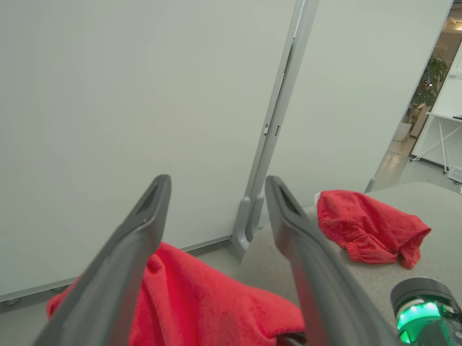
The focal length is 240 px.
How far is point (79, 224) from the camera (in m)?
0.55
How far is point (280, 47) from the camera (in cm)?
66.3
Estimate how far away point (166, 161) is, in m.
0.61
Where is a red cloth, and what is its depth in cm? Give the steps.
Position in the image: (379, 232)
Edge pixels: (355, 261), (380, 202)
Size in the image = √((380 − 355)² + (261 − 202)²) = 64 px
Physical size ≈ 12.5 cm
Distance from the camera = focal length × physical size / size in the image = 240 × 12.5 / 64 = 46.9 cm
